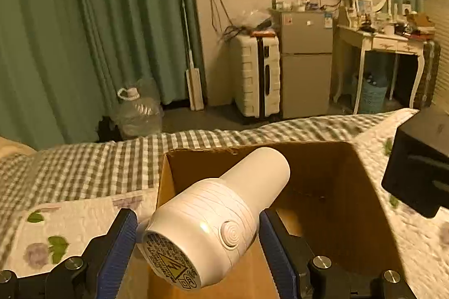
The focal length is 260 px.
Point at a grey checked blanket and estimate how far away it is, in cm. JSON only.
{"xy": [91, 168], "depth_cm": 43.1}
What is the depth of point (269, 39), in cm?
146.9
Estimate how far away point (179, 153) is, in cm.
26.7
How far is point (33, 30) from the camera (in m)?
1.116
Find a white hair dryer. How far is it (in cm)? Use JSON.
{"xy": [219, 217], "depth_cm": 9.4}
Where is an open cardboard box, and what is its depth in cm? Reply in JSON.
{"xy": [363, 197], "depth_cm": 23.3}
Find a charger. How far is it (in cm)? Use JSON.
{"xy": [406, 178], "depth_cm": 9.2}
